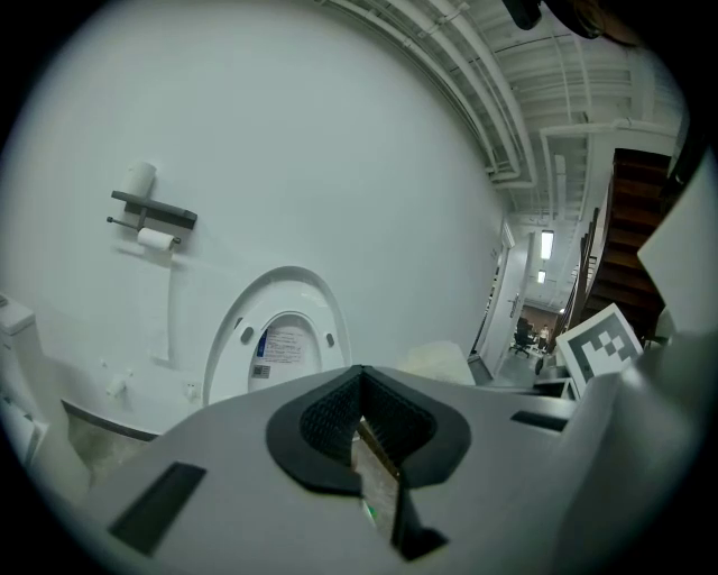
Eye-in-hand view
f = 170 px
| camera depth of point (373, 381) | 9.2 cm. |
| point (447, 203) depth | 103.5 cm. |
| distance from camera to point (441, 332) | 131.2 cm. |
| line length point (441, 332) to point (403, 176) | 119.1 cm. |
